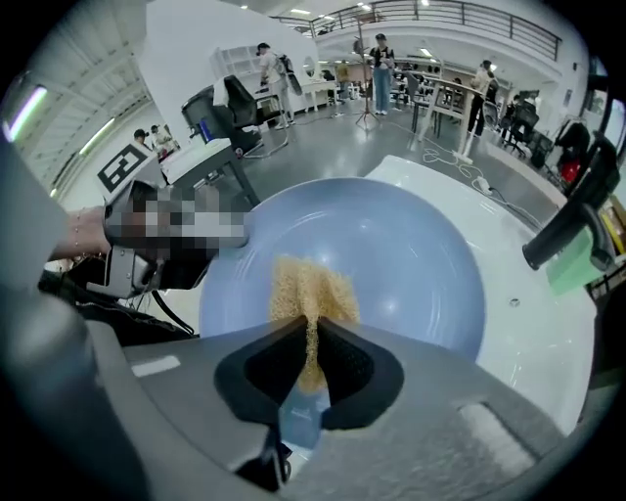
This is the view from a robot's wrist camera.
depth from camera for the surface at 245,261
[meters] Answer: 0.152 m
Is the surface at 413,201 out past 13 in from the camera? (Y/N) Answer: N
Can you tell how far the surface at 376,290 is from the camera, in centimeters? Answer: 13.1 cm
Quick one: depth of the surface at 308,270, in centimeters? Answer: 11.9 cm
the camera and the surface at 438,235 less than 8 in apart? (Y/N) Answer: Y
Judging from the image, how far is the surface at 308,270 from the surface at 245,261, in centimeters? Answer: 7.8 cm
